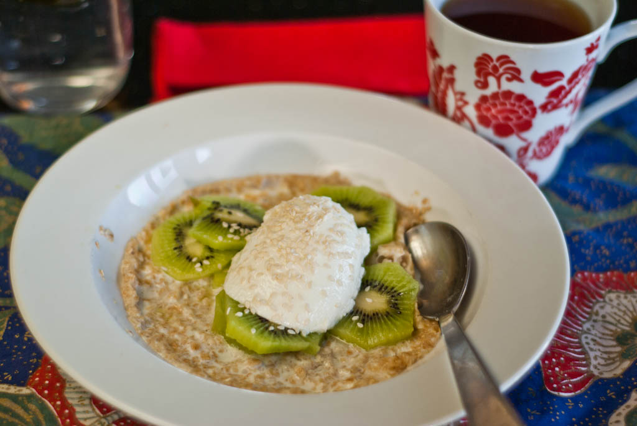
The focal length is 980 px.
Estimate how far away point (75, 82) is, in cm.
54.6
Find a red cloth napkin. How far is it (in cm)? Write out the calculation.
Pixel: (291, 53)
Opposite edges: (153, 55), (425, 51)
Size in pixels = √((425 − 153)² + (55 − 51)²) = 272 px
Actual size ≈ 15.5 cm
Depth = focal length × actual size ÷ size in pixels = 980 × 15.5 ÷ 272 = 55.8 cm
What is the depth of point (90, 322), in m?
0.37
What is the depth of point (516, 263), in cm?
39.2
